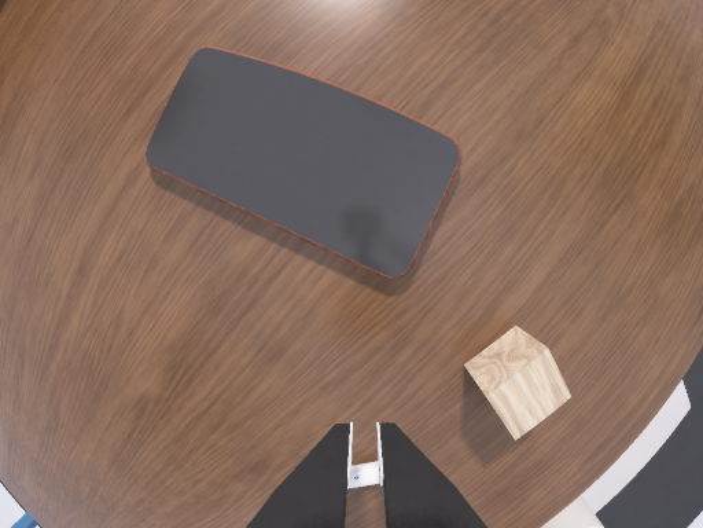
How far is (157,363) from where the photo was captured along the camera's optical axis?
0.170m

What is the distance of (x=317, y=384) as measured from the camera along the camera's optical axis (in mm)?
167

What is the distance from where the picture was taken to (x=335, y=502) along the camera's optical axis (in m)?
0.072

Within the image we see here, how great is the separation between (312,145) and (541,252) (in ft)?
0.429

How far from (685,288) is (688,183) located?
79 mm

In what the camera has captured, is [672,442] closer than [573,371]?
No

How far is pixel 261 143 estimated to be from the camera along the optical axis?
14.5 cm

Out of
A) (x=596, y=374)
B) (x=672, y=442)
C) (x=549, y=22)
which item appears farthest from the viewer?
(x=672, y=442)

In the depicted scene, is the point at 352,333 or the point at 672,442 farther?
the point at 672,442

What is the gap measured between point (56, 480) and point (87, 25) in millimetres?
456

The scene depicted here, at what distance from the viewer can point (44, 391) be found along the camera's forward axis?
7.16 inches

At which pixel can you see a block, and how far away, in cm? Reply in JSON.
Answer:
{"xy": [519, 380], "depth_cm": 12.7}

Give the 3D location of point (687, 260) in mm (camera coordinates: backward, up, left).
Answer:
(-150, 3, -252)

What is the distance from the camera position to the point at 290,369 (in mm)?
167

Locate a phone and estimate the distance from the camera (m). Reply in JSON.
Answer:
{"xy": [306, 157], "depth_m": 0.145}

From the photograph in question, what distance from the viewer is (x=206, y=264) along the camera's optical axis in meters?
0.161

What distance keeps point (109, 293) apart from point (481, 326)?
0.733ft

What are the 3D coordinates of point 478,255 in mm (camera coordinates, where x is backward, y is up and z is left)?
(-156, 5, -64)

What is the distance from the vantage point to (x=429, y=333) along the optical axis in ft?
0.531
